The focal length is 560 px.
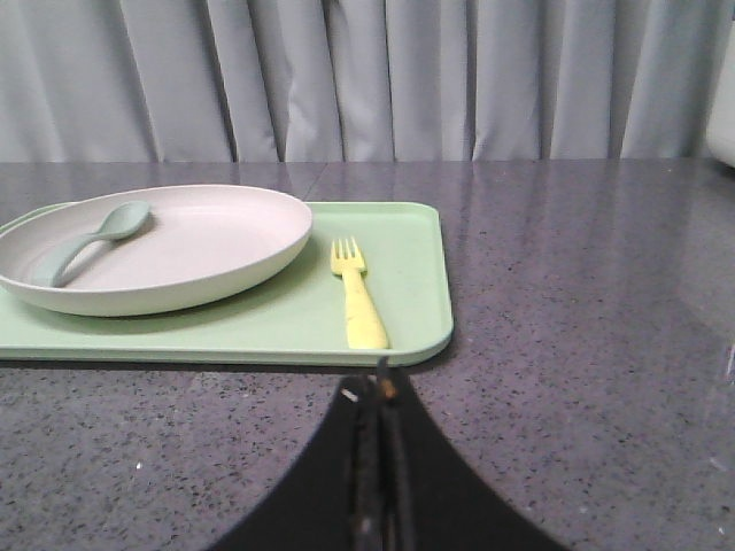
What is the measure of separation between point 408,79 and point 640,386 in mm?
513

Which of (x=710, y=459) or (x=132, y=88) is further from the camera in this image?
(x=132, y=88)

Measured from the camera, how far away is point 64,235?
0.47 m

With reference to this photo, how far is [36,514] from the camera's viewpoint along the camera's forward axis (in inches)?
8.54

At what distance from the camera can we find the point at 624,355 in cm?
30.6

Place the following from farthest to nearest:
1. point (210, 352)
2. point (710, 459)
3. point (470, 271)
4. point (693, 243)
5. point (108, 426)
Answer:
point (693, 243), point (470, 271), point (210, 352), point (108, 426), point (710, 459)

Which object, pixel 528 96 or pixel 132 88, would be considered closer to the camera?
pixel 528 96

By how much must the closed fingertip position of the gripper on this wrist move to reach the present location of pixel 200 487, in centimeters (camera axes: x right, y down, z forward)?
(-6.8, 5.8, 11.1)

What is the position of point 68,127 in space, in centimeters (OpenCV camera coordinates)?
(-40.0, -18.2, 77.3)

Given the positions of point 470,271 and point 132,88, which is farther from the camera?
point 132,88

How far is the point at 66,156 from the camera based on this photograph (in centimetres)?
79.0

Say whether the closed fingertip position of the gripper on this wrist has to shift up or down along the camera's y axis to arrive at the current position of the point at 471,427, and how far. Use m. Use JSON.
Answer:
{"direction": "down", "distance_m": 0.043}

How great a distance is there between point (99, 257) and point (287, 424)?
26.6 centimetres

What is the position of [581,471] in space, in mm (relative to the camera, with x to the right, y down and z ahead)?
(87, 84, 229)

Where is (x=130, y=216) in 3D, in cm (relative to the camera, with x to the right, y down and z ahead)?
(-20.2, -3.9, 49.1)

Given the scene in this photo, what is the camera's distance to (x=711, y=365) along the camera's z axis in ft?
0.96

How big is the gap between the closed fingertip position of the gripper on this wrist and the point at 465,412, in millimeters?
159

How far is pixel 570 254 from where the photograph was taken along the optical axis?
43.6 cm

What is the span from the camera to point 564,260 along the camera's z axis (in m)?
0.43

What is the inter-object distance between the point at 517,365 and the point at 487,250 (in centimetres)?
16.2

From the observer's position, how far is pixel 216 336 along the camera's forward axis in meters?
0.33

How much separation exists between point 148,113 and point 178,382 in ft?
1.84

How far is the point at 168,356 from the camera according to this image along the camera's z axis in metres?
0.30

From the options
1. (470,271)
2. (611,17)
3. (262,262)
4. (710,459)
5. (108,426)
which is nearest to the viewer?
(710,459)

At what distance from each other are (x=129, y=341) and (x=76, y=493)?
11.4 cm

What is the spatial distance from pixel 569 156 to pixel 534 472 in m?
0.57

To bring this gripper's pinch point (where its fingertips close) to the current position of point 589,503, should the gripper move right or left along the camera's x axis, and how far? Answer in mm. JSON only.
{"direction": "right", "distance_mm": 82}
